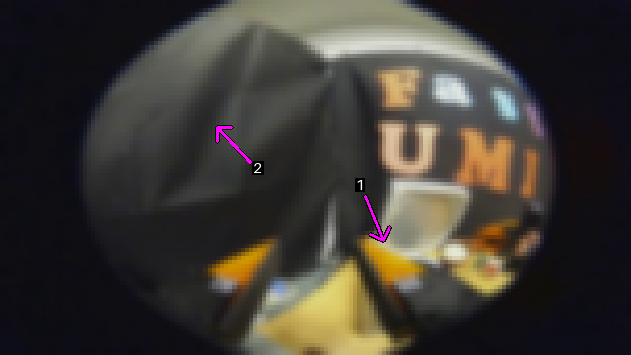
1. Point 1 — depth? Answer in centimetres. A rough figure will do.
37 cm
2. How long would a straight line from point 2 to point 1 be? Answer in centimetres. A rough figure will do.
60 cm
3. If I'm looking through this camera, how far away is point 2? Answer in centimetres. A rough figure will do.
38 cm
